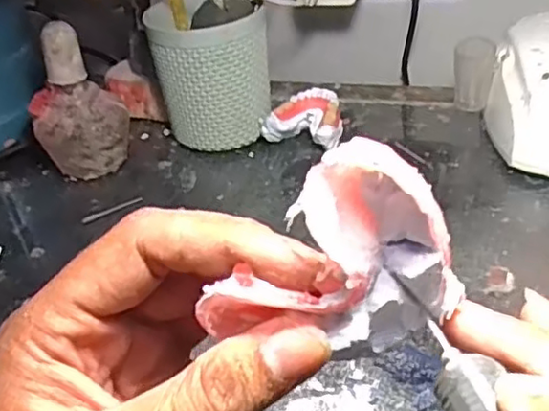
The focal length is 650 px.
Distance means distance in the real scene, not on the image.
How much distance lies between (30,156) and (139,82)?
12.0 cm

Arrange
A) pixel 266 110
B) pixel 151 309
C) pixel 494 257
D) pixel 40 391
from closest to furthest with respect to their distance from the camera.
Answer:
1. pixel 40 391
2. pixel 151 309
3. pixel 494 257
4. pixel 266 110

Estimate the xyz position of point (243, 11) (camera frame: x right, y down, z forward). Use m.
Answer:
(-0.024, -0.149, 0.506)

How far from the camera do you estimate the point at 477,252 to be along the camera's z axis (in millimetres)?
420

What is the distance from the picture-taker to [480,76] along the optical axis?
1.684 feet

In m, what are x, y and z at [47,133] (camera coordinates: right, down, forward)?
(-0.180, -0.057, 0.518)

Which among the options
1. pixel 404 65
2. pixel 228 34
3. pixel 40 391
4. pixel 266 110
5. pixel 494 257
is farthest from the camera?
pixel 404 65

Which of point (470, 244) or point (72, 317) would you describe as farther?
point (470, 244)

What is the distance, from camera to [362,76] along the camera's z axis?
65.5 centimetres

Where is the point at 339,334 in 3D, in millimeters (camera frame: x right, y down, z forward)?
(17, 33, 167)

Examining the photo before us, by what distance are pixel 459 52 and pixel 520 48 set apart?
0.151 feet

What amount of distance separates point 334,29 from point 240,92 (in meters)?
0.168

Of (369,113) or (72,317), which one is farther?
(369,113)

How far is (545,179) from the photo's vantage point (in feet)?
1.562

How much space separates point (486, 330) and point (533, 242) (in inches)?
10.99

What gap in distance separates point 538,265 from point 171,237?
303 mm

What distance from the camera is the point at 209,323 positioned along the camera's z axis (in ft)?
0.573

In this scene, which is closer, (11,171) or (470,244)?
(470,244)

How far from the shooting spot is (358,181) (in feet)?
0.523

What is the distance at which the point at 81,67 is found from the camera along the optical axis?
1.677ft

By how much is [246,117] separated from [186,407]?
1.304 ft

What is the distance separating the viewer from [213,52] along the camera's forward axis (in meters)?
0.499

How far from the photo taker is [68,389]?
0.560 ft
